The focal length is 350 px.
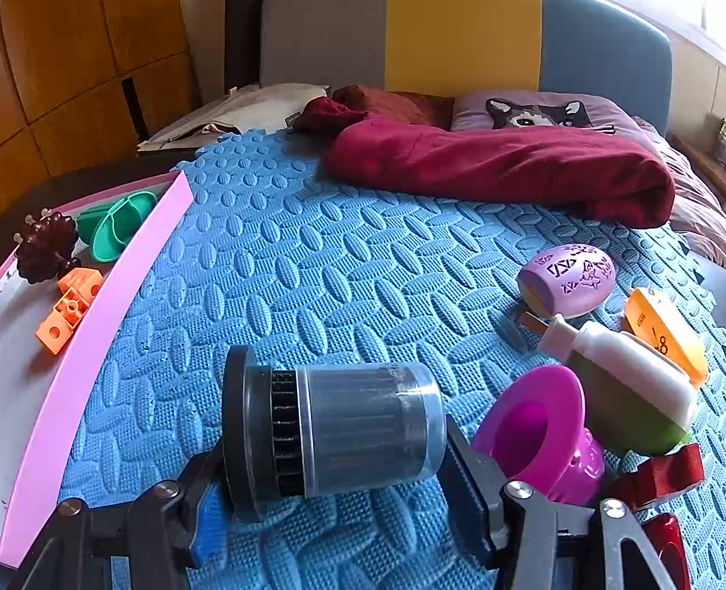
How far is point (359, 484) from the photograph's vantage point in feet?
0.29

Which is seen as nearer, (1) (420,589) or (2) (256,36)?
(1) (420,589)

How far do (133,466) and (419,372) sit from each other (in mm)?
129

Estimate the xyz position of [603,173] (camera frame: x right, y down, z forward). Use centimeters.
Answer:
(18.5, -9.7, 21.0)

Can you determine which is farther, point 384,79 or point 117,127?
point 117,127

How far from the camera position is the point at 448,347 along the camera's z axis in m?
0.16

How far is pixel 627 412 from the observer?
0.307 ft

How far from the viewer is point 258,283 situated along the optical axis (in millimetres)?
195

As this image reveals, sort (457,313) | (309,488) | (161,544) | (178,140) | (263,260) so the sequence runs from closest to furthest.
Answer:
(161,544) < (309,488) < (457,313) < (263,260) < (178,140)

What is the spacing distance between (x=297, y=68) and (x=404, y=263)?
882 millimetres

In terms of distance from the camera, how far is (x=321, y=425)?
0.282ft

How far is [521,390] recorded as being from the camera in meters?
0.11

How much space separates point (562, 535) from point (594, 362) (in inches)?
2.81

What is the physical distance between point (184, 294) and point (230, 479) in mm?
146

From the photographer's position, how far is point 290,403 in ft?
0.30

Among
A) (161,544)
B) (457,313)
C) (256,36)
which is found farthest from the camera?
(256,36)

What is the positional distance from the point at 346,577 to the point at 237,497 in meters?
0.05

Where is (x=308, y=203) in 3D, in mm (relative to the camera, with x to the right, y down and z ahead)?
(-41, -71, 257)

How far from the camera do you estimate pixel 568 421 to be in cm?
8.3

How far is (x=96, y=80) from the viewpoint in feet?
2.34

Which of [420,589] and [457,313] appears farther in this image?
[457,313]

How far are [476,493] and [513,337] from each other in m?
0.11

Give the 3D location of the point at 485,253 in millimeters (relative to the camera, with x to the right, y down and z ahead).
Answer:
(78, -27, 212)
